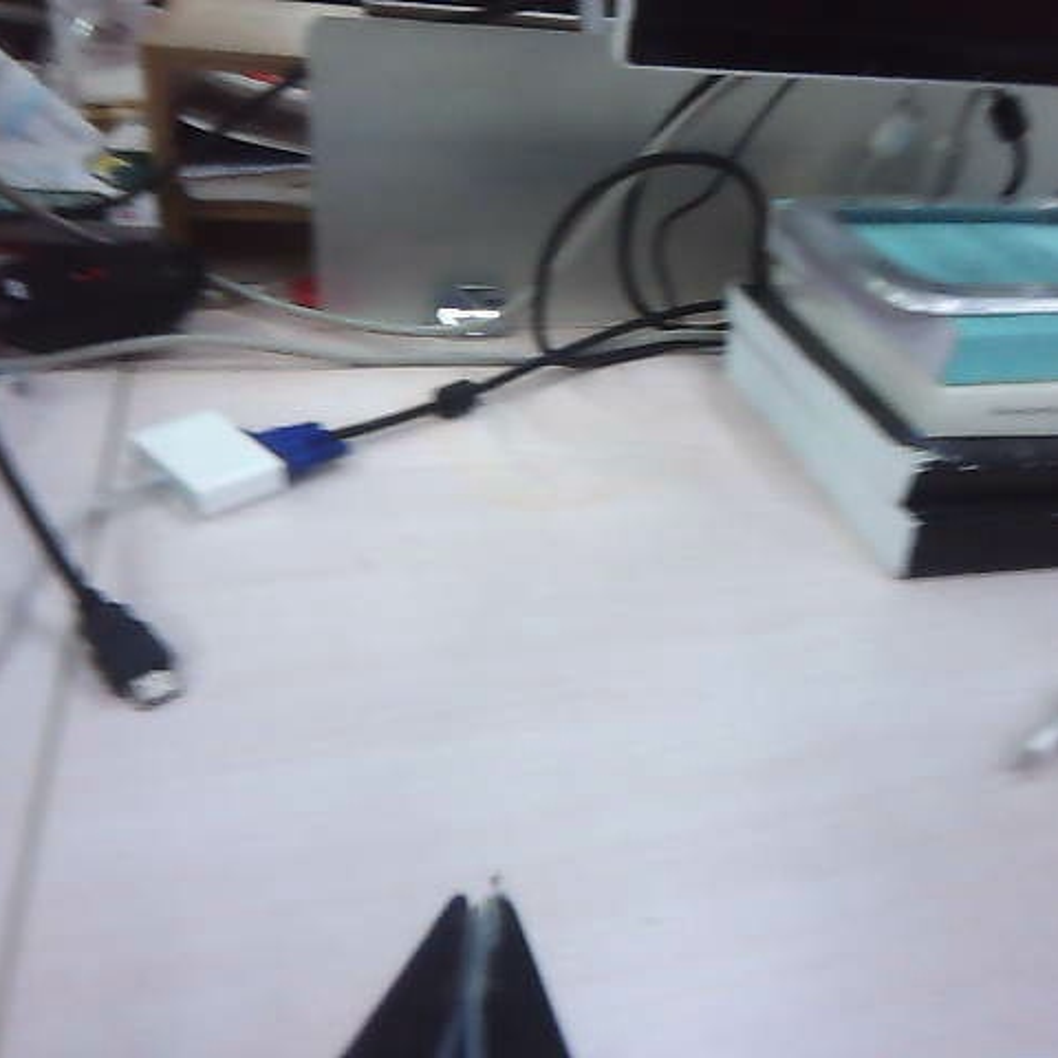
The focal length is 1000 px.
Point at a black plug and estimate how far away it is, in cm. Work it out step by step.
Position in the image: (133, 662)
Endpoints: (82, 602), (167, 700)
Apparent span = √((167 − 82)² + (700 − 602)²) = 130 px
Physical span ≈ 4.5 cm
Distance = focal length × physical span / apparent span = 1000 × 4.5 / 130 = 34.6 cm
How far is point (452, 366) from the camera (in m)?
0.56
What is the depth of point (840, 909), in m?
0.29
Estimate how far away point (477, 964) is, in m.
0.10
